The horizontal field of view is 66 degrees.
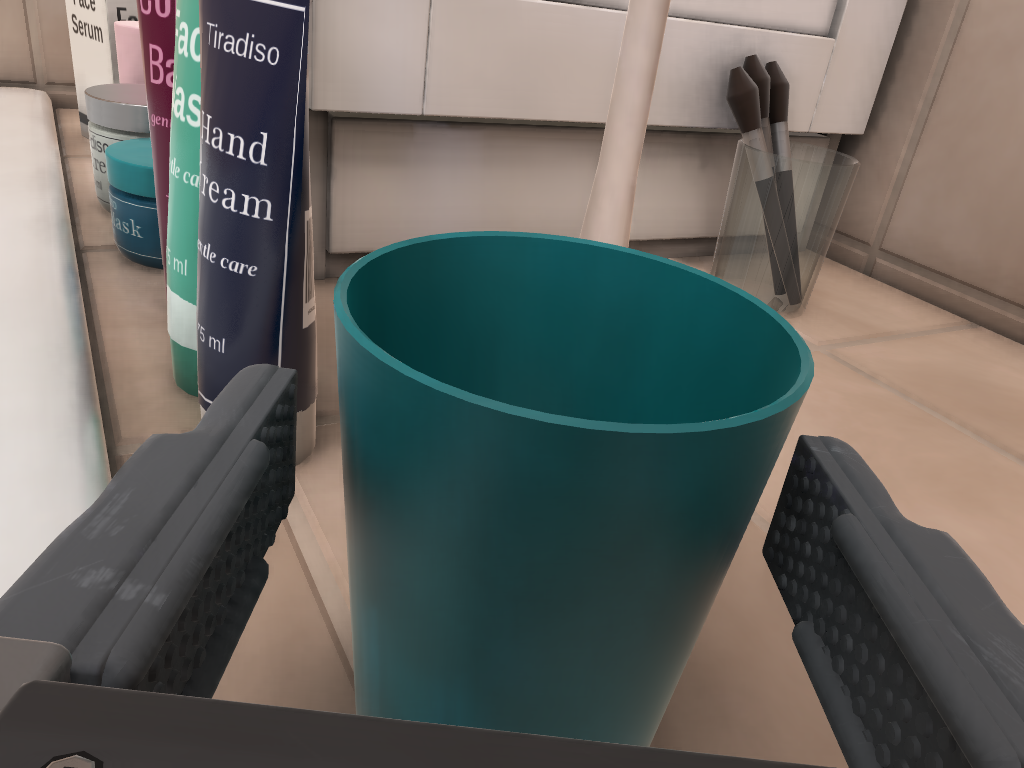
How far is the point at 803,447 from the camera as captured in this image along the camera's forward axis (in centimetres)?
14.6

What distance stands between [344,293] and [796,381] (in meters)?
0.072

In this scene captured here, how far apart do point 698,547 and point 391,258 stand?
76mm

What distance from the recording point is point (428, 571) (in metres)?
0.119

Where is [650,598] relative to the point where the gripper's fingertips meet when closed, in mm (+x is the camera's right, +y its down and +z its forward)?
(15, 17, -35)

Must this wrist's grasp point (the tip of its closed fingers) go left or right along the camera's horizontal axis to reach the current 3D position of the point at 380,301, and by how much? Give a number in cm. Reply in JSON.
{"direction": "left", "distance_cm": 3.1}

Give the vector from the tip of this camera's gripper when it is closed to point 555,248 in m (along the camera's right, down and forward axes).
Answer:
(0.004, -0.045, 0.015)

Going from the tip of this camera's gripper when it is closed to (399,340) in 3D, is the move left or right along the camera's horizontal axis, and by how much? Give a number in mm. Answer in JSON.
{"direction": "left", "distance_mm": 28}

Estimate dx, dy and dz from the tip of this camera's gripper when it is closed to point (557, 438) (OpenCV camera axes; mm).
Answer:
(0, -9, -53)

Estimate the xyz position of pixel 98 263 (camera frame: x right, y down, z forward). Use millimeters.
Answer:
(-212, -62, 402)

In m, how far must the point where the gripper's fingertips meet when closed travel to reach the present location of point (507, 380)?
0.032

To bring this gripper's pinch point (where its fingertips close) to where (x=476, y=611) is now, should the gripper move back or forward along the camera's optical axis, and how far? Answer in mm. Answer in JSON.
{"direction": "back", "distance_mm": 34}

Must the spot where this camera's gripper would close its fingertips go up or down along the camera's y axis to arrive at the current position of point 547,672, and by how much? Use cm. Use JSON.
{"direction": "down", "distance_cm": 3.0}

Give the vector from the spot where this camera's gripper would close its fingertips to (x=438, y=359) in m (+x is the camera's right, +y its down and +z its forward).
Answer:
(-0.022, -0.021, 0.016)

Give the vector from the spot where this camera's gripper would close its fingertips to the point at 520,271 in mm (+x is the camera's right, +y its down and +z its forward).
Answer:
(-4, -40, 16)

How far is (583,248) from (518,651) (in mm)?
86

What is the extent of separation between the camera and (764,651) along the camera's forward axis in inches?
8.68

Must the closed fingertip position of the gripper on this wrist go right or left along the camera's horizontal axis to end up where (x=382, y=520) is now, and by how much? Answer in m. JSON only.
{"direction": "left", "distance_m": 0.026}

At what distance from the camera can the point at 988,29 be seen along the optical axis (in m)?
0.474

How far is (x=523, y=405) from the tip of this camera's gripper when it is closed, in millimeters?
32
